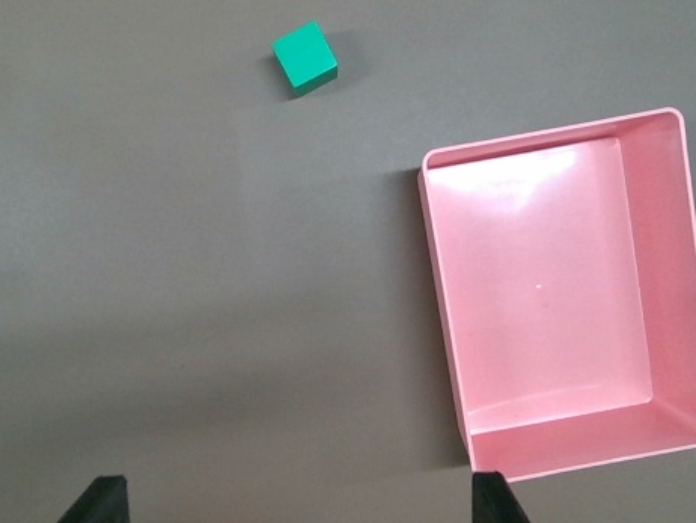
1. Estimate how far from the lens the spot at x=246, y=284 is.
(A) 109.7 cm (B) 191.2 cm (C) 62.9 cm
(C) 62.9 cm
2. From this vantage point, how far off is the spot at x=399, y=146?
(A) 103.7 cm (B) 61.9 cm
(B) 61.9 cm
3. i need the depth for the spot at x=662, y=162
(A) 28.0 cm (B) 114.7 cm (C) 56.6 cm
(C) 56.6 cm
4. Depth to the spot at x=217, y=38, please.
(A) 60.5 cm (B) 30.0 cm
(A) 60.5 cm
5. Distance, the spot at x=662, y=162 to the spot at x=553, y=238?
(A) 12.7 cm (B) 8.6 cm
(A) 12.7 cm
